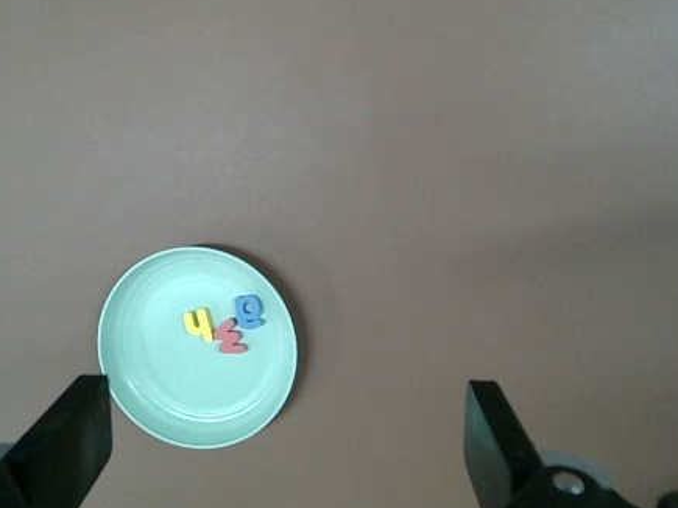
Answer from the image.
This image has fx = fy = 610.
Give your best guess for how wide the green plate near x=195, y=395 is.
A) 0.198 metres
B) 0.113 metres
A
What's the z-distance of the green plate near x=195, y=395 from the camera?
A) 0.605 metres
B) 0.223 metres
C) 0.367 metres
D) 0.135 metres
A
